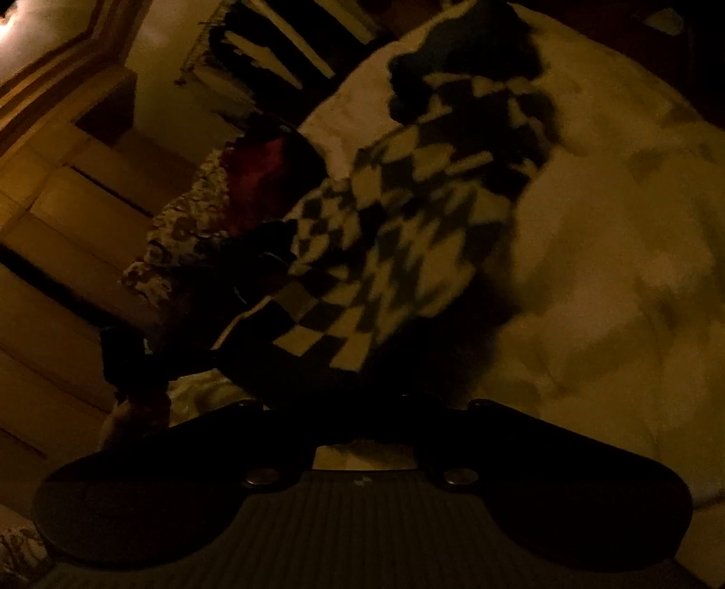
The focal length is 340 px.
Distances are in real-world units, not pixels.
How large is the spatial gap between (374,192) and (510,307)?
0.921 feet

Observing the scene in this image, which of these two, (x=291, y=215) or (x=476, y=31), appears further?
(x=291, y=215)

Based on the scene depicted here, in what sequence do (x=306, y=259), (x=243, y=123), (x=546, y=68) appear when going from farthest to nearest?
(x=243, y=123), (x=306, y=259), (x=546, y=68)

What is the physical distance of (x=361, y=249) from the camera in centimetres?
45.8

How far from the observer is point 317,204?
59.4 centimetres

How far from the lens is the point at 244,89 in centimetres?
180.1

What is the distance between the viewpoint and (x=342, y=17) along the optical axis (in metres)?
1.395

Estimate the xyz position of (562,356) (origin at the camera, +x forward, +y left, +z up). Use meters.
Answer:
(0.153, -0.101, -0.027)

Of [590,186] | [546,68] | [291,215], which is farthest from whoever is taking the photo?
[291,215]

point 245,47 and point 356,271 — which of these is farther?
point 245,47

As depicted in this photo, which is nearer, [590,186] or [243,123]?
[590,186]

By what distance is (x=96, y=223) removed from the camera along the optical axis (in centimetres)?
145.3

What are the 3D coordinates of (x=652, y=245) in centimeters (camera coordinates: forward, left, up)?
(13.0, -15.2, 3.2)

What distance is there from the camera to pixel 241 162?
0.816m

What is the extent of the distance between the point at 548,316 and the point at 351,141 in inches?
27.60

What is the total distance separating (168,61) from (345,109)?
6.434 feet

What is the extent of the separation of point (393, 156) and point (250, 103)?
202.7 cm

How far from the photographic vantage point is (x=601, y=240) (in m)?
0.157

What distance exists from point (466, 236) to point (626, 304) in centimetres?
11.8

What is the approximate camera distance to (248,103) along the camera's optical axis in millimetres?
1863

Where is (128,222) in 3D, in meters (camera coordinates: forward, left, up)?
(1.633, 1.451, 0.500)

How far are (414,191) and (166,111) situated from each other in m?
2.726

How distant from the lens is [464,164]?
311mm
